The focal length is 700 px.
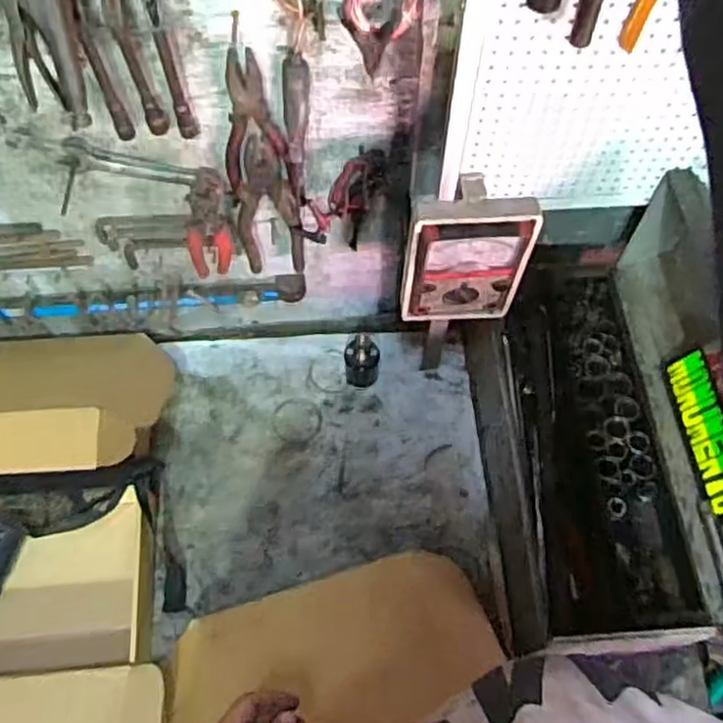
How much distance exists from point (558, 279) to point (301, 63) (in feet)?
1.647

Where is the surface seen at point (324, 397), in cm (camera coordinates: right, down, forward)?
(-5.3, 5.2, 101.4)

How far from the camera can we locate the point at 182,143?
0.714 meters

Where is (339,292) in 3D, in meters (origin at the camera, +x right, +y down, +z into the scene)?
(-0.031, -0.096, 0.969)

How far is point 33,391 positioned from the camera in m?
0.924

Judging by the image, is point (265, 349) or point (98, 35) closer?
point (98, 35)

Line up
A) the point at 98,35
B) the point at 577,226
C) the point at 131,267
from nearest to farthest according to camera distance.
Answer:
the point at 98,35
the point at 131,267
the point at 577,226

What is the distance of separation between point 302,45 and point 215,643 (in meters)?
0.636

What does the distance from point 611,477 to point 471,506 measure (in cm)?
19.5

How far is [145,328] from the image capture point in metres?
0.978

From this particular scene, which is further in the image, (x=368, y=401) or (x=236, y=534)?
(x=368, y=401)

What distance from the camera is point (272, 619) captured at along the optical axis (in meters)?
0.794

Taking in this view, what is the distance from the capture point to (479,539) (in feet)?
3.027

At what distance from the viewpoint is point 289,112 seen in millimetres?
662

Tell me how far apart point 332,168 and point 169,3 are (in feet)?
0.779

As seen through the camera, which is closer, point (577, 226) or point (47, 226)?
point (47, 226)

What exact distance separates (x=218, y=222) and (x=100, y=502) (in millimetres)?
367

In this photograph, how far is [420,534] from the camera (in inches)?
36.59

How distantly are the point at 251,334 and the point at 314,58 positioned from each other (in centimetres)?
47.5

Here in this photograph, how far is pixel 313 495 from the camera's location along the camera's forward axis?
3.119ft

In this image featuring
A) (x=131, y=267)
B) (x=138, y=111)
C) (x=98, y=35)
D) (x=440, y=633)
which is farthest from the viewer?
(x=131, y=267)

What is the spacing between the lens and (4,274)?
88.2 centimetres

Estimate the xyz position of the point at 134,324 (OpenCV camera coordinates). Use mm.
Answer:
(-314, -51, 968)
